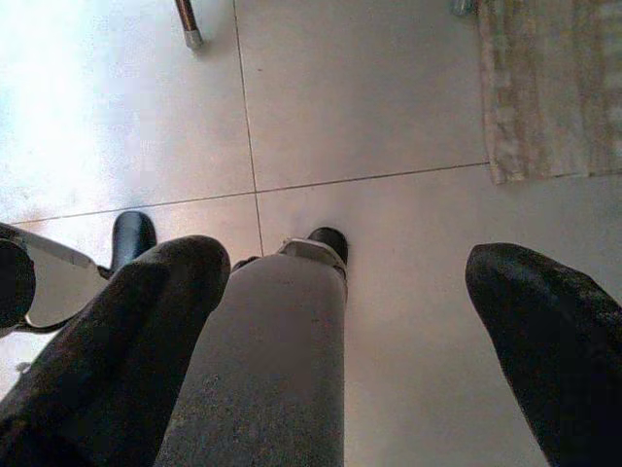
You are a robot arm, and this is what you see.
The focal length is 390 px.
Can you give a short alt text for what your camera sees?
A downward view of a person's grey-clad leg and dark footwear on pale tiles, with two dark gripper fingers in the foreground.
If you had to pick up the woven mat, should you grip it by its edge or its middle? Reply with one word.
Edge
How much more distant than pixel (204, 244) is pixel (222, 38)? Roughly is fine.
50cm
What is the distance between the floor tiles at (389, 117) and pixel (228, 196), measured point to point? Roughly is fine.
27cm
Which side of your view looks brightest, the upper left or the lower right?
The upper left looks brightest, with a washed-out glare on the floor.
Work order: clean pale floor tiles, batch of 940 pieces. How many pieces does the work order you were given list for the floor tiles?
The work order lists 940 pieces.
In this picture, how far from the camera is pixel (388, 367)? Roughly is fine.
62cm
